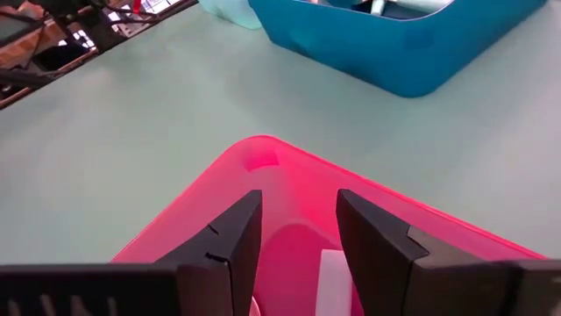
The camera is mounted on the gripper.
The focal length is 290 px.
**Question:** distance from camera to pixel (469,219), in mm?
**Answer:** ~154 mm.

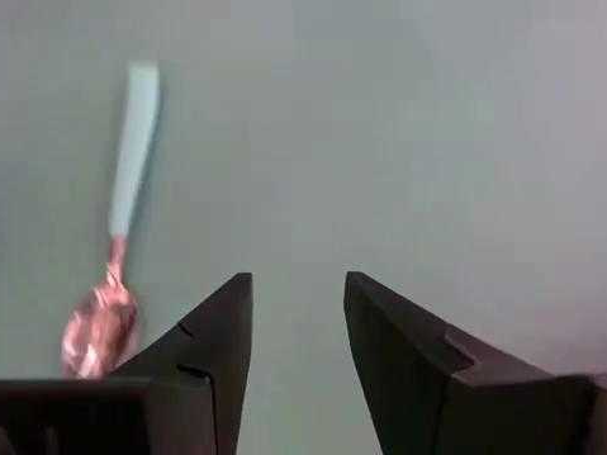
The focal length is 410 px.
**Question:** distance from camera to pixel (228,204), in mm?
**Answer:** ~240 mm.

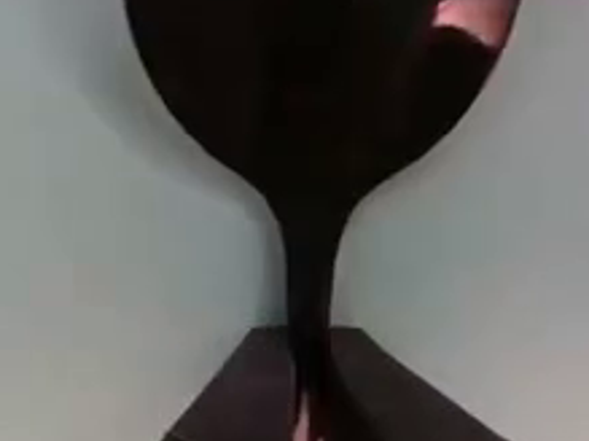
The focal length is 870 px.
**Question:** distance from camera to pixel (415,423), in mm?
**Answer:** ~80 mm.

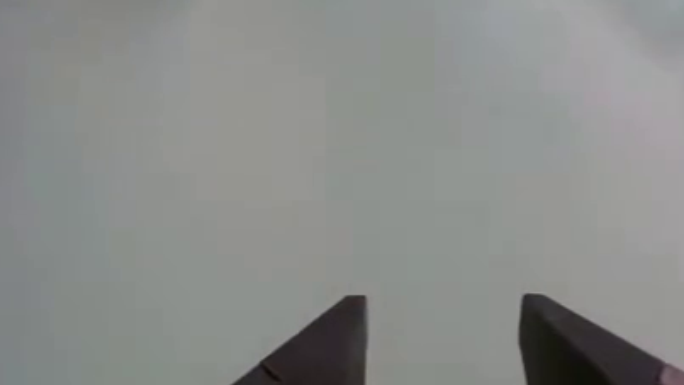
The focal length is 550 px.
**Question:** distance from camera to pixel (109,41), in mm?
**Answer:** ~432 mm.

